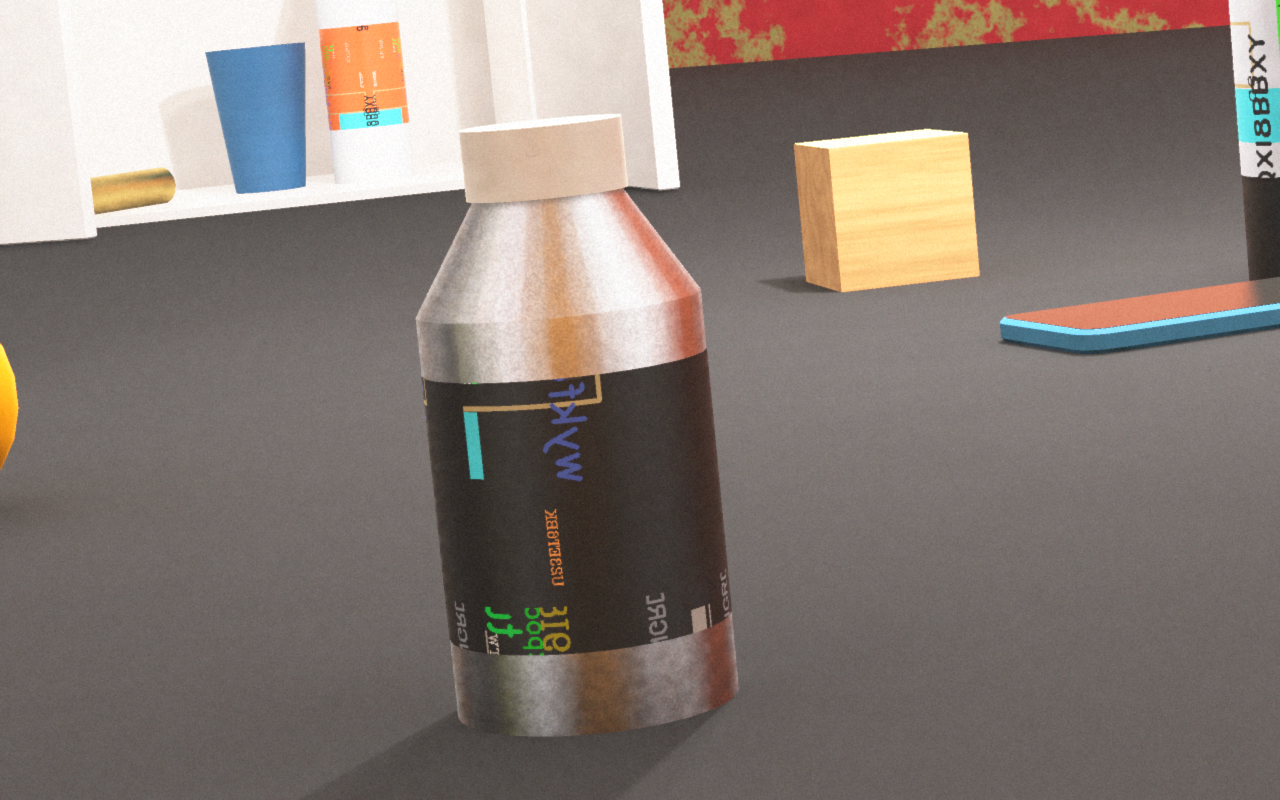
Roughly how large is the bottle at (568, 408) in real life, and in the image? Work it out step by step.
Real size ≈ 11.0 cm
Endpoints: (538, 120), (603, 732)
Size in pixels = sqrt((603 - 538)^2 + (732 - 120)^2) = 615 px
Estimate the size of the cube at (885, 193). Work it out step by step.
Real size ≈ 6.2 cm
Endpoints: (880, 134), (894, 285)
Size in pixels = sqrt((894 - 880)^2 + (285 - 134)^2) = 152 px
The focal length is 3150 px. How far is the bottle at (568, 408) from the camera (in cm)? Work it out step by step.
Distance = focal length * real size / size in pixels = 3150 * 11.0 / 615 = 56.3 cm
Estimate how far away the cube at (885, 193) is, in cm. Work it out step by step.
Distance = focal length * real size / size in pixels = 3150 * 6.2 / 152 = 128.5 cm
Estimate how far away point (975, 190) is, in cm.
176.1
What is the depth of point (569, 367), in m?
0.559
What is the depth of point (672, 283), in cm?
57.1
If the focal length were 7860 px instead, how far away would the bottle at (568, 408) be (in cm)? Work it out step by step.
Distance = focal length * real size / size in pixels = 7860 * 11.0 / 615 = 140.6 cm
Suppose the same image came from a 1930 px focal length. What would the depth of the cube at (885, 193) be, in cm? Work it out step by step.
Distance = focal length * real size / size in pixels = 1930 * 6.2 / 152 = 78.7 cm
